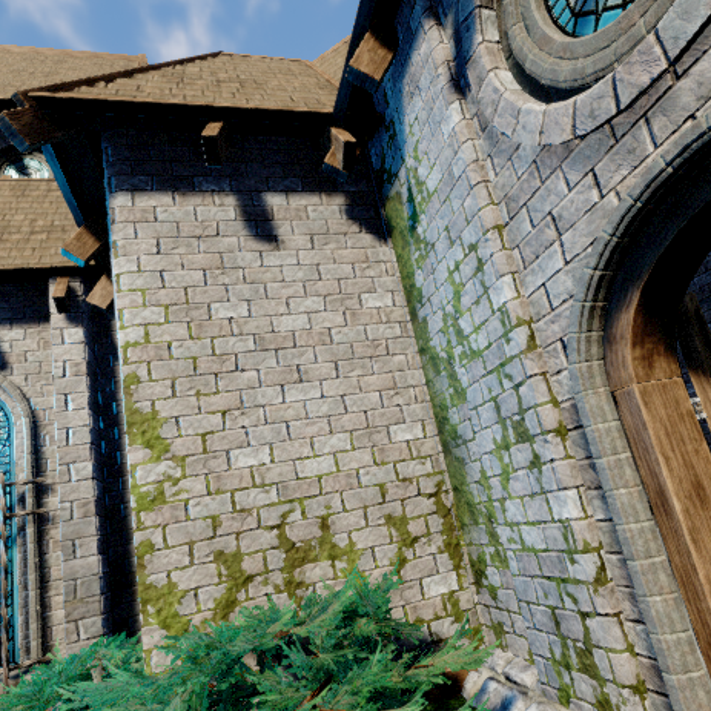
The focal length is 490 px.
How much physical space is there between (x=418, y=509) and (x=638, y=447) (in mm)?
2566

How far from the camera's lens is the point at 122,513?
6832 mm

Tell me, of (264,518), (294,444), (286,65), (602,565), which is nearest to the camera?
(602,565)

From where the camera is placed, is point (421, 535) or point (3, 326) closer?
point (421, 535)

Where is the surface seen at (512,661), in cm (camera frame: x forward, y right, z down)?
(395, 133, 259)

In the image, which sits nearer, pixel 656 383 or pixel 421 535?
pixel 656 383

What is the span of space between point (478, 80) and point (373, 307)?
2450mm

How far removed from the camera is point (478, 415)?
12.8ft

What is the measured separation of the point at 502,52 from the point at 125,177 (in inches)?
152

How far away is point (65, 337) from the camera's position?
7.10m

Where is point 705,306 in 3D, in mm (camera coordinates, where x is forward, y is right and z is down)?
(7549, 5455, -743)

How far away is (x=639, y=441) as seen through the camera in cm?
264

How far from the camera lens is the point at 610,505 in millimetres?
2604

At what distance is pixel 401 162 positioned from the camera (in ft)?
17.6

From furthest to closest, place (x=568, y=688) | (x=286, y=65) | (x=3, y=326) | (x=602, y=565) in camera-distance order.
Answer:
(x=286, y=65) > (x=3, y=326) > (x=568, y=688) > (x=602, y=565)

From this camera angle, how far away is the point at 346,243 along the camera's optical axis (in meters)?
5.72

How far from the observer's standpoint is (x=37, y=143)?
4674 millimetres

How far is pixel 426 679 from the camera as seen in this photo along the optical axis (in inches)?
114

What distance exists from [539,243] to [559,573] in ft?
7.07

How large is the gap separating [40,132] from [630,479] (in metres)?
5.55

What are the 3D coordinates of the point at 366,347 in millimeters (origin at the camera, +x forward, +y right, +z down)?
(5309, 128, -66)

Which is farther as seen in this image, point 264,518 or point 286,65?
point 286,65

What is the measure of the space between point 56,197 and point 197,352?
6659mm
